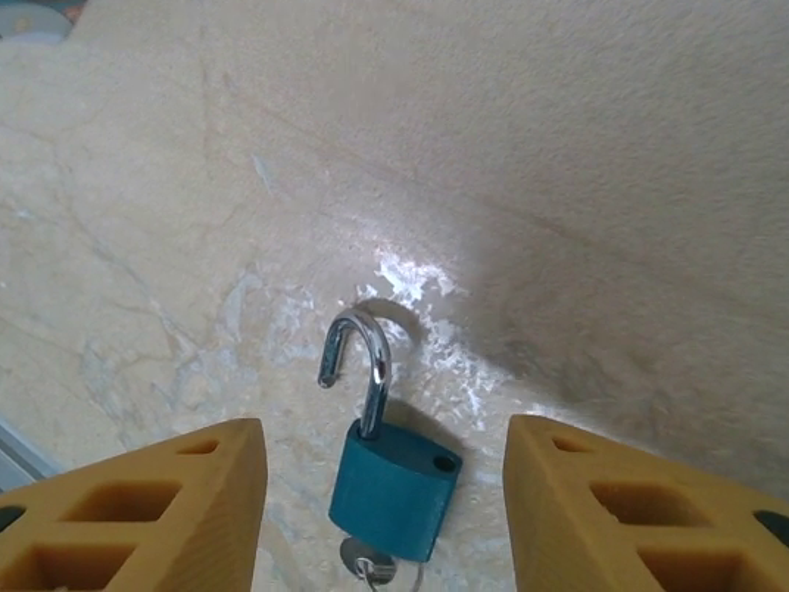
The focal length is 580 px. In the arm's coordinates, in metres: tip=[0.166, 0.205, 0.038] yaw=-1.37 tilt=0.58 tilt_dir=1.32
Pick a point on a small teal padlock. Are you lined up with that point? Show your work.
Small teal padlock: pixel (396, 477)
Where the gripper would land: (463, 387)
Gap right in the picture: about -0.009 m
Gap up in the picture: about -0.018 m
Picture right, in the arm's axes = (cos(yaw), sin(yaw)) = (cos(-1.37), sin(-1.37)) = (0.199, -0.980)
Picture up, in the arm's axes = (-sin(yaw), cos(yaw)) = (0.980, 0.199)
Move = gap right * picture right + gap up * picture up = -0.009 * (0.199, -0.980) + (-0.018) * (0.980, 0.199) = (-0.019, 0.005) m
Goal = tip + move = (0.166, 0.205) + (-0.019, 0.005) = (0.147, 0.210) m
Distance to move = sqrt((-0.019)^2 + 0.005^2) = 0.01965 m
Lined up (within 0.02 m)? 0.01965 < 0.02, so yes
